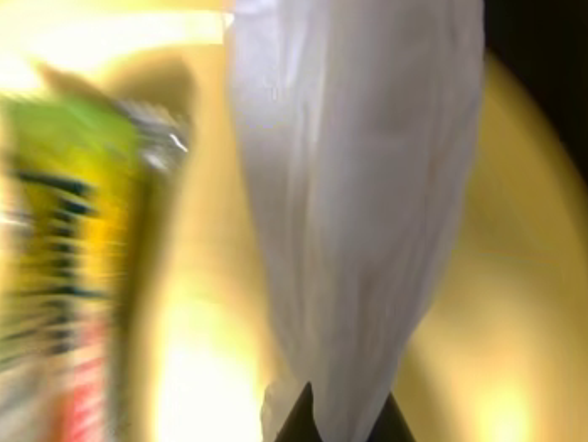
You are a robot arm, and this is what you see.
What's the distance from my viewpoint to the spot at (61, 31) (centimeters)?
~13.5cm
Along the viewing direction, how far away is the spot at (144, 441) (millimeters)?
~140mm
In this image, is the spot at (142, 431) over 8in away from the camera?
no
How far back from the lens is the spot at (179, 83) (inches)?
~5.5in
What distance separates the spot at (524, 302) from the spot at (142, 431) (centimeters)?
~10.0cm
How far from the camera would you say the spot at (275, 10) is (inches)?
~5.2in
